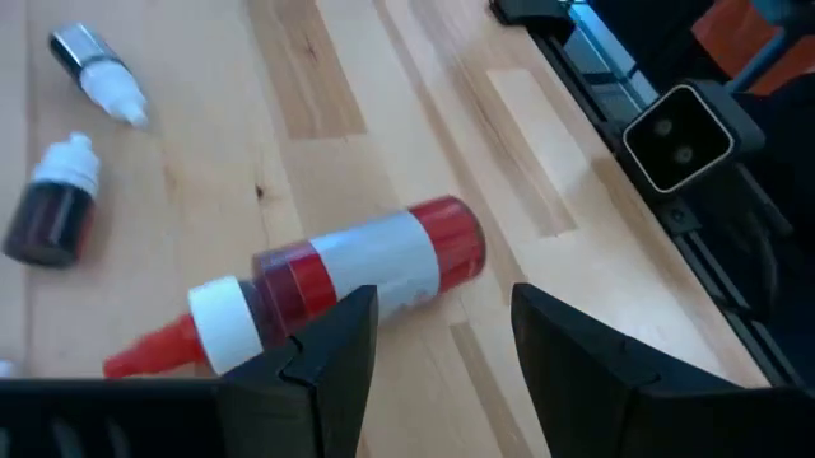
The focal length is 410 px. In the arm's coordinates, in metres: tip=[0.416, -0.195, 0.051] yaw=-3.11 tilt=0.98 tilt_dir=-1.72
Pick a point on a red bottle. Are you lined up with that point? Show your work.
Red bottle: at (383, 260)
Going straight down, the gripper lands at: (402, 362)
Error right in the image ≈ -0.014 m
Error up in the image ≈ 0.022 m
Image right, in the arm's axes = (cos(yaw), sin(yaw)) = (cos(-3.11), sin(-3.11)) = (-1.000, -0.032)
Image up, in the arm's axes = (-sin(yaw), cos(yaw)) = (0.032, -1.000)
Move = error right · image right + error up · image up = -0.014 · (-1.000, -0.032) + 0.022 · (0.032, -1.000) = (0.015, -0.022) m
Goal = tip + move = (0.416, -0.195) + (0.015, -0.022) = (0.431, -0.217) m
Distance to move = √(0.015² + (-0.022)²) = 0.027 m
Lined up (within 0.02 m)? 0.027 ≥ 0.02, so no
